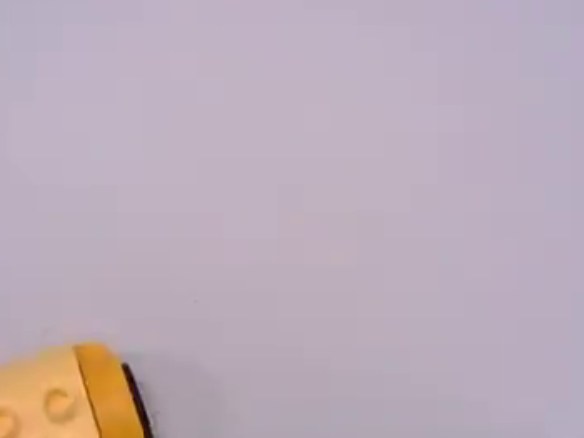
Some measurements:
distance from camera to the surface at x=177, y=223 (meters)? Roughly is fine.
around 0.25 m

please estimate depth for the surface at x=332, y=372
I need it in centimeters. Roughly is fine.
around 23 cm

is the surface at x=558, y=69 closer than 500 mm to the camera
yes

